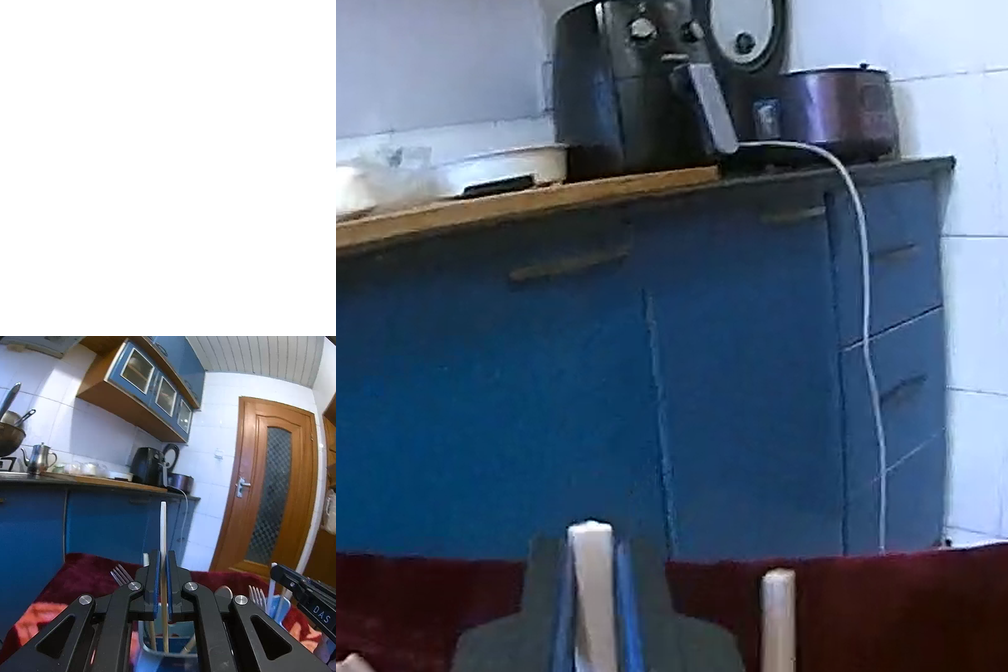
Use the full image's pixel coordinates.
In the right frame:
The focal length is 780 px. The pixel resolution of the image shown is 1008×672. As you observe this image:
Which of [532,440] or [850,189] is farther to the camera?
[850,189]

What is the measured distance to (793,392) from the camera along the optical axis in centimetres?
105.4

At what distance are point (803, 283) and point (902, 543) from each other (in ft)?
1.99

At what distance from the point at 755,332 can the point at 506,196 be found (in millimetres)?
407

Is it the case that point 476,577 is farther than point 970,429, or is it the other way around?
point 970,429

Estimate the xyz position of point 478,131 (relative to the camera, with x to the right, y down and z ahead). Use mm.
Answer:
(-319, -346, 1234)

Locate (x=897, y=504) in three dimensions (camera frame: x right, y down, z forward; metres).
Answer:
(0.408, 0.297, 1.320)

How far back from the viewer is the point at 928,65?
1.31 meters

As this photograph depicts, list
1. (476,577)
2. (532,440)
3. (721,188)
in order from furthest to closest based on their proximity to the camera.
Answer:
(721,188), (532,440), (476,577)

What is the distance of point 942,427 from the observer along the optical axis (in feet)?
4.70

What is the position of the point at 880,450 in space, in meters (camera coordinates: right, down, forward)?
(0.351, 0.188, 1.249)

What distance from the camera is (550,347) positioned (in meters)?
0.75

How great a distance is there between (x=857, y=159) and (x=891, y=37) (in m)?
0.30

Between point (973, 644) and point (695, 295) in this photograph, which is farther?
point (695, 295)

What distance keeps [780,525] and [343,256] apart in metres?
0.72

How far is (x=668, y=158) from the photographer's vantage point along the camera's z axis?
1.10 m

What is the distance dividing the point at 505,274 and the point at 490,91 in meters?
0.67

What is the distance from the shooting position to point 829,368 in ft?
3.65

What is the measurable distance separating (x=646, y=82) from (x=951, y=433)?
89.5cm

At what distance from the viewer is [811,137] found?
124.5 centimetres

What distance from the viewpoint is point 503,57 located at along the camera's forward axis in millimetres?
1259

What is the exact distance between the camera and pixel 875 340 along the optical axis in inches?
47.53

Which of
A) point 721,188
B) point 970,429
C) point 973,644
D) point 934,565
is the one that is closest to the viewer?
point 973,644
